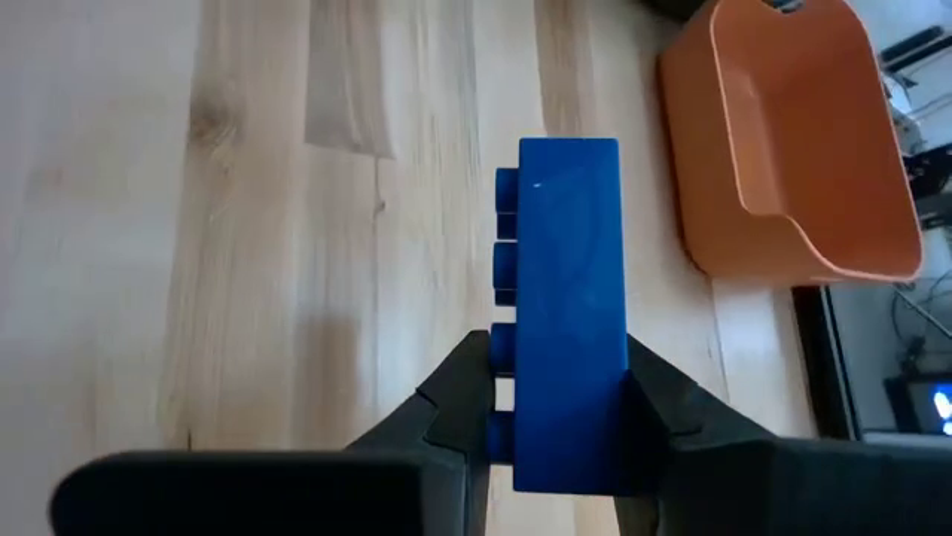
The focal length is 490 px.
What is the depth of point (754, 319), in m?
0.34
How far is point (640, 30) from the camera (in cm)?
34.8
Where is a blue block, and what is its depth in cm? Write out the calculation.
Position in the image: (570, 273)
Endpoints: (553, 139), (567, 492)
Size in pixels = √((567 − 553)² + (492 − 139)²) = 353 px
Physical size ≈ 6.5 cm
Distance from the camera = focal length × physical size ÷ size in pixels = 490 × 6.5 ÷ 353 = 9.0 cm
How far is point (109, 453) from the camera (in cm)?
15.5
